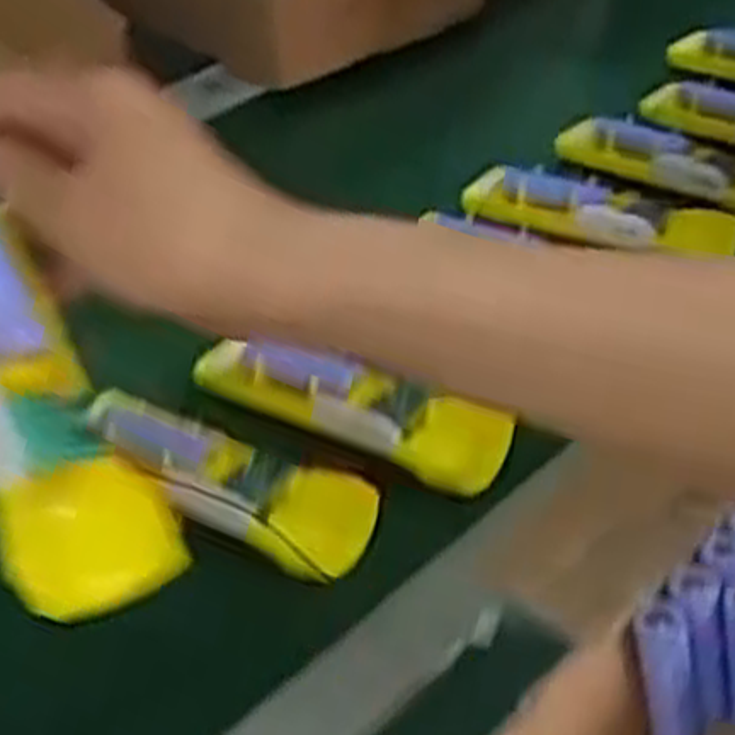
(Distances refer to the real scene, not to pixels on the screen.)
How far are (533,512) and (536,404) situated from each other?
158 mm

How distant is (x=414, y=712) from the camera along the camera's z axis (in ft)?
1.726

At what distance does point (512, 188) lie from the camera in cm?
77.2

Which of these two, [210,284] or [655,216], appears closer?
[210,284]

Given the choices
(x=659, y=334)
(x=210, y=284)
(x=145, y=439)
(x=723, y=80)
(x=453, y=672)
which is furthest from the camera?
(x=723, y=80)

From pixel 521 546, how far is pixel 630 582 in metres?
0.050

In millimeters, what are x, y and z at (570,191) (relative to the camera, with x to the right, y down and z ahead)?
(112, -97, 748)

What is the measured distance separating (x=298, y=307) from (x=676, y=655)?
18.0cm

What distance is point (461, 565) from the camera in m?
0.587

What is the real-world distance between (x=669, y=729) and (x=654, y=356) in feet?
0.530

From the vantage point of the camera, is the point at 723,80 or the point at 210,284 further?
the point at 723,80

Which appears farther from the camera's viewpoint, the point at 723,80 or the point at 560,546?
the point at 723,80

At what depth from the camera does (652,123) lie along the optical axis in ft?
2.686

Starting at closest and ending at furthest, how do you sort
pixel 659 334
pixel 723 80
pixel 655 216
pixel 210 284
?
1. pixel 659 334
2. pixel 210 284
3. pixel 655 216
4. pixel 723 80

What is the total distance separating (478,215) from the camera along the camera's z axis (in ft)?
2.544

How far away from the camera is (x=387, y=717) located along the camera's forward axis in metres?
0.519

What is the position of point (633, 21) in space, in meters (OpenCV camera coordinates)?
(0.222, -0.288, 1.139)

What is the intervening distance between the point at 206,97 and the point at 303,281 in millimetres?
489

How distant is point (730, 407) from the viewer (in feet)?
1.304

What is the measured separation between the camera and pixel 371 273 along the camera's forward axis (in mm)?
414

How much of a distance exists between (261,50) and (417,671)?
19.81 inches

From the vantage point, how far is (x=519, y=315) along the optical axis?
1.318ft

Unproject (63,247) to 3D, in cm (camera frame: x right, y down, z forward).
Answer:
(-9.6, -3.8, 43.5)
